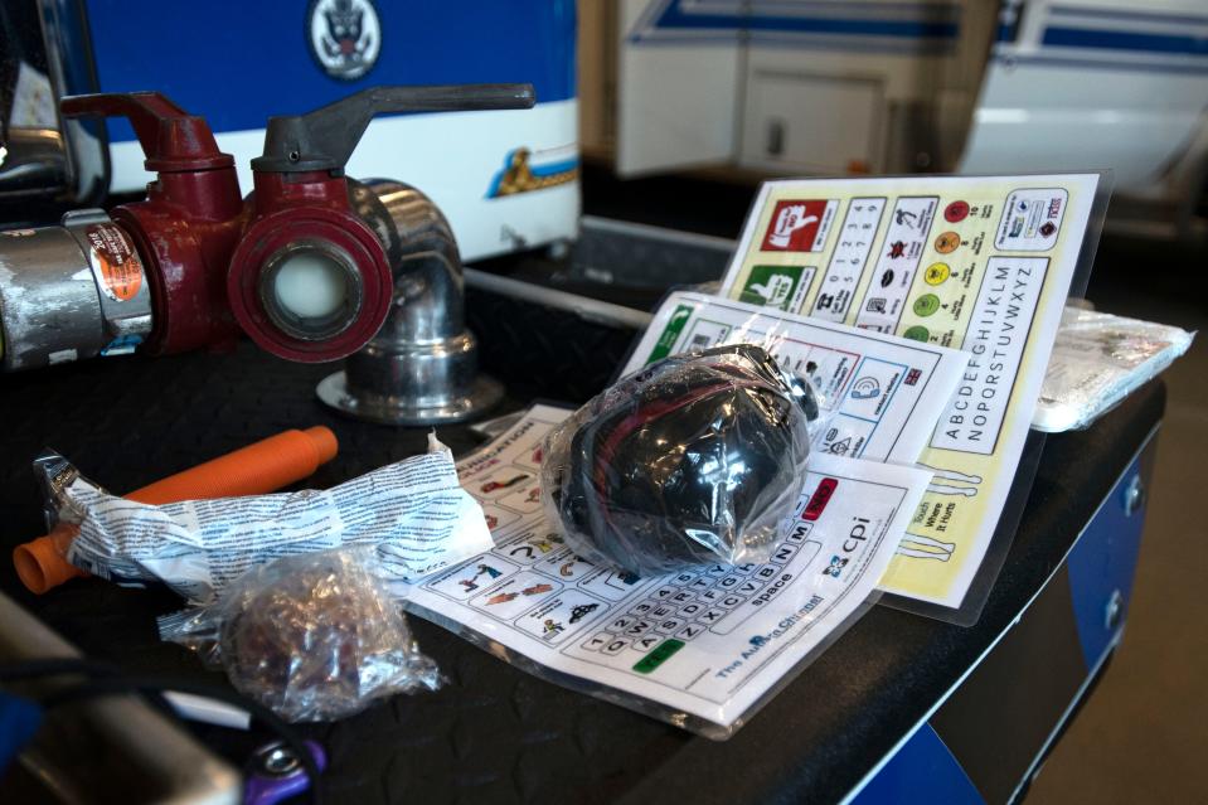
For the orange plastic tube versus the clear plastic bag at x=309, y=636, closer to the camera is the clear plastic bag.
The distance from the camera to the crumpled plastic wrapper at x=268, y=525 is 78.9 cm.
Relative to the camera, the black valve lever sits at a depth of 84.9 cm.
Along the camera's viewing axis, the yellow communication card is 96.0 cm out.
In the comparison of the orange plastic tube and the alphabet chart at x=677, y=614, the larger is the alphabet chart.
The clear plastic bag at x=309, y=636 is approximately 8.4 cm in width.
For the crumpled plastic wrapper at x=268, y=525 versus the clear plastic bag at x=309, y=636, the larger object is the crumpled plastic wrapper.
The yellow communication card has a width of 22.1 cm.
